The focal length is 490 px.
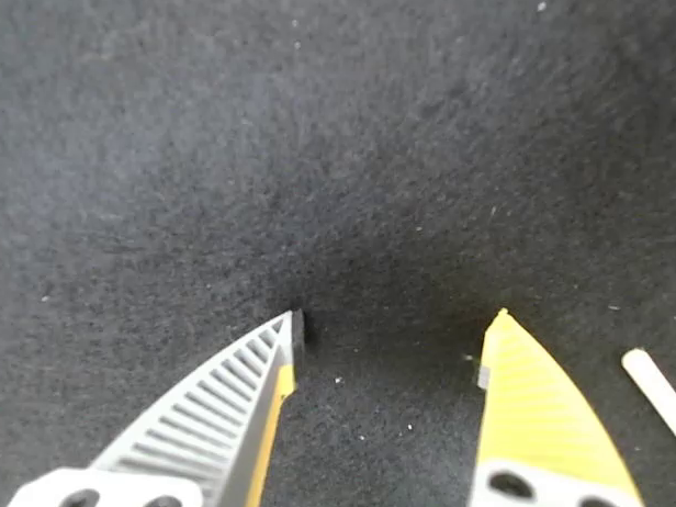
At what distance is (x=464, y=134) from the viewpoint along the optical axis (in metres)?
0.076

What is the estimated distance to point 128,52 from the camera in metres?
0.073

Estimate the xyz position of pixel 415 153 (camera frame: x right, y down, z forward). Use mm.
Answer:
(12, -16, 78)

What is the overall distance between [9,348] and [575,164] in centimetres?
11.0

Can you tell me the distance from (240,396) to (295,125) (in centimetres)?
4.4

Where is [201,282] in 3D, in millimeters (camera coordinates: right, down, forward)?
(-25, 5, 90)

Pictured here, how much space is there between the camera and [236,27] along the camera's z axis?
0.232 ft

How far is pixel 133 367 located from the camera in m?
0.099

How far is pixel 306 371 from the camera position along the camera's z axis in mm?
100

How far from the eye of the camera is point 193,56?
0.238ft

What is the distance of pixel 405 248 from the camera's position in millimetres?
86

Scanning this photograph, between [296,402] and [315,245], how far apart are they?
0.038m

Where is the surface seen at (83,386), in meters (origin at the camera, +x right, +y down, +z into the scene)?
(-0.052, 0.027, 0.102)

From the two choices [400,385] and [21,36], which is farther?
[400,385]

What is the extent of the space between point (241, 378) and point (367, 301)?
26 millimetres

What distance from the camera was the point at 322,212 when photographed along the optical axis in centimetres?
8.3

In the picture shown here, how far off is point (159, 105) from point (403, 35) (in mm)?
38

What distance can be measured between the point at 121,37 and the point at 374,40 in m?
0.037

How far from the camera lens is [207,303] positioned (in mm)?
92
